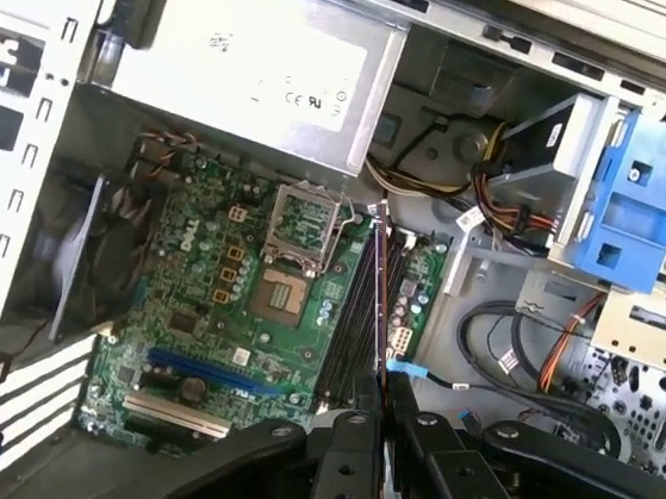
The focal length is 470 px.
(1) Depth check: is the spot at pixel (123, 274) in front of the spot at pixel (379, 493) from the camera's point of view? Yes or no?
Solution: No.
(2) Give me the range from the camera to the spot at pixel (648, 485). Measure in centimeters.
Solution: 8.6
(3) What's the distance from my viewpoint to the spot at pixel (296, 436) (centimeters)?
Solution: 10.9
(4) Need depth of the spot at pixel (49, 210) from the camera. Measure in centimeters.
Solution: 23.7
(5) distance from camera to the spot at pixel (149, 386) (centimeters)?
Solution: 38.3
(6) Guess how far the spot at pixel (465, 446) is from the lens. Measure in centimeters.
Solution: 11.2
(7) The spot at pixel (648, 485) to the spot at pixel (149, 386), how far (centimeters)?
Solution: 36.9
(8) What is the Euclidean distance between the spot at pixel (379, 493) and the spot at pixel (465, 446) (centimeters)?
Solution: 3.4
